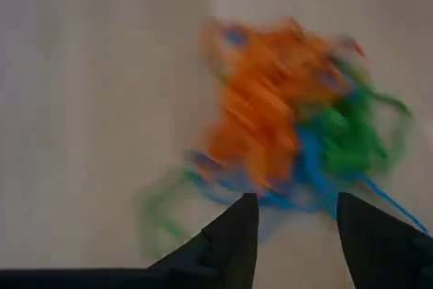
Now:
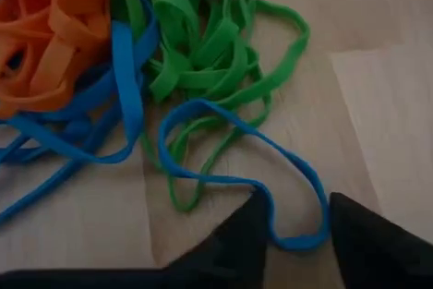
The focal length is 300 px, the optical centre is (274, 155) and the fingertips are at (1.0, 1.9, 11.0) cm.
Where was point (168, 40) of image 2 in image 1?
[330, 138]
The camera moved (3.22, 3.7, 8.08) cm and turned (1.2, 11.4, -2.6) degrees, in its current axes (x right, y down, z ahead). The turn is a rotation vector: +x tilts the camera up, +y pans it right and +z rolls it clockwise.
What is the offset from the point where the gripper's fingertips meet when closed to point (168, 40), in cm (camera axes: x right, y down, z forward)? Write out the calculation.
In image 1: (330, 138)
Lens distortion: small
With the camera's turn undone = (330, 138) rotated by (-1.2, -11.4, 2.6) degrees = (270, 146)
Shift in y = 146 - 40 = 106 px
Pixels from centre = 146 - 155 = -9 px
Depth = (focal length * move down - pixels from centre * move ahead) / shift = (300 * 3.7 - (-9) * 8.08) / 106 = (1110 - (-72.72)) / 106 = 1182.72 / 106 = 11.2 cm
Right of the camera = (x - centre x) * depth / focal length = (168 - 274) * 11.2 / 300 = -4.0 cm
Down from the camera = (y - centre y) * depth / focal length = (40 - 155) * 11.2 / 300 = -4.3 cm
Offset = (right, down, depth) - fingertips = (-4.0, -4.3, 11.2) - (1.0, 1.9, 11.0) = (-5.0, -6.2, 0.2) cm
Between the fingers? no
